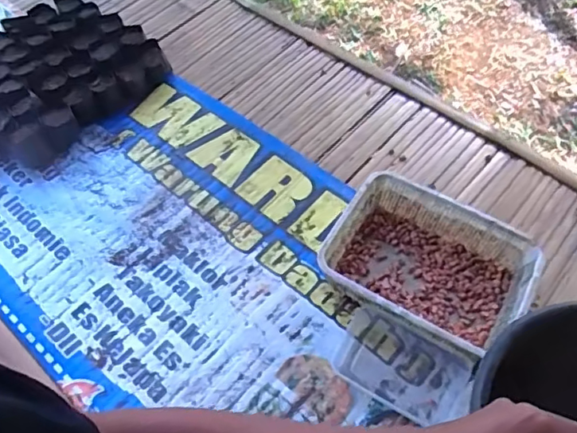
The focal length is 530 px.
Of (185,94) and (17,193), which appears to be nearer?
(17,193)

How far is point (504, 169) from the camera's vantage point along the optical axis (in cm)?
97.0

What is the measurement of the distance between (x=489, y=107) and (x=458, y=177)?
1.393 meters

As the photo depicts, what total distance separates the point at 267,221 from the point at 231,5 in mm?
584

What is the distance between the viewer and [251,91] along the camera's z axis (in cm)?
107.7

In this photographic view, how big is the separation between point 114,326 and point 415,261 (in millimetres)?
478

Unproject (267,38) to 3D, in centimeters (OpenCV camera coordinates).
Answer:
(-4.7, -38.7, 115.3)

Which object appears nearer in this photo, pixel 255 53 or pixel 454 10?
pixel 255 53

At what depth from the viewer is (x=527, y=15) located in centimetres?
254.6

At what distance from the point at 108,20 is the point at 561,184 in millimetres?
927

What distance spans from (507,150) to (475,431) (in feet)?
2.297

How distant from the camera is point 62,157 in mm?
962

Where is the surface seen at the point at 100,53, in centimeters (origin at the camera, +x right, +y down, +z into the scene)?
(-37.6, -32.6, 104.4)

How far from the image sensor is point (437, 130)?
1.028 m

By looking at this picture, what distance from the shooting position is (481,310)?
0.809 meters

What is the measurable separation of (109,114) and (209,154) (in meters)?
0.215

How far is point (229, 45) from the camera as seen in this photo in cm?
114.7

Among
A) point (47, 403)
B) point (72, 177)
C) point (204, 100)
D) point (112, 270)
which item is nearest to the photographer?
point (47, 403)

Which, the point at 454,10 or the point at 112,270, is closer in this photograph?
the point at 112,270

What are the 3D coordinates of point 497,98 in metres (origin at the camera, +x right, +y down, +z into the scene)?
(0.865, -0.490, 2.251)

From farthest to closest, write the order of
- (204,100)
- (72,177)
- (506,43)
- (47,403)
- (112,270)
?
(506,43)
(204,100)
(72,177)
(112,270)
(47,403)

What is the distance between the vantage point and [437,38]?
2.427m

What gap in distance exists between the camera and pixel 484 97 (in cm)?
224.6
